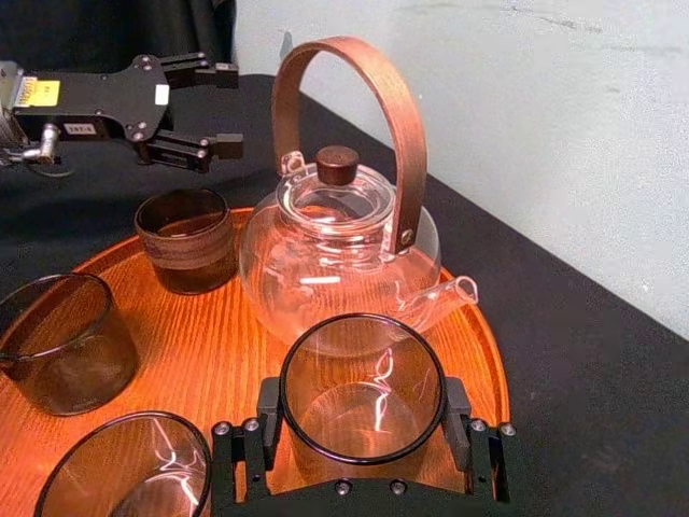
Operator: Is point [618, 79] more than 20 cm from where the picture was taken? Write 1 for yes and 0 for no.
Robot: 1
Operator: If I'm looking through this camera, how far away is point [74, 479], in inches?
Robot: around 7.1 in
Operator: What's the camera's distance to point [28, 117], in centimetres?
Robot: around 28.6 cm
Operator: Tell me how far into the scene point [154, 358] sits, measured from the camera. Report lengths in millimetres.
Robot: around 291 mm
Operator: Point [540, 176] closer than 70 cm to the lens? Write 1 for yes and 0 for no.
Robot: 1
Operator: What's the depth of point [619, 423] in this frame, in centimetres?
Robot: around 26.0 cm
